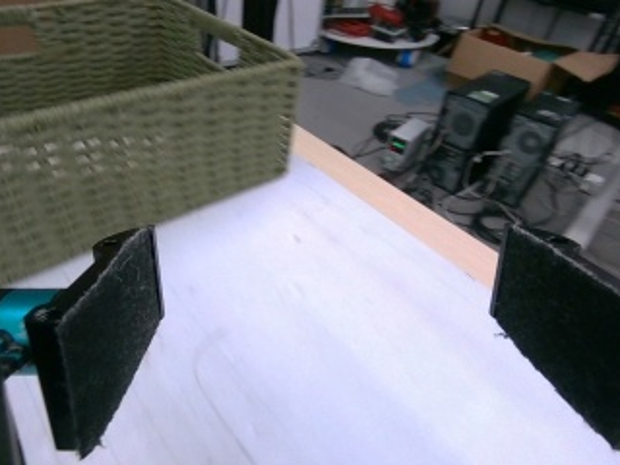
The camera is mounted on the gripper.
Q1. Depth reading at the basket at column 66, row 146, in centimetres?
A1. 26.1cm.

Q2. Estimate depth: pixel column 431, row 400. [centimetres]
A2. 26.9cm.

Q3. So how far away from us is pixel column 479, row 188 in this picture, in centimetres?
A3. 165.3cm.

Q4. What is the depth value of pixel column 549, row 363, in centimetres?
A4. 8.6cm.

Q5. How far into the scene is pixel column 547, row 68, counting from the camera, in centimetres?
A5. 212.3cm.

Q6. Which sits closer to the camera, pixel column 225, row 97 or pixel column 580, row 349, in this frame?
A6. Pixel column 580, row 349.

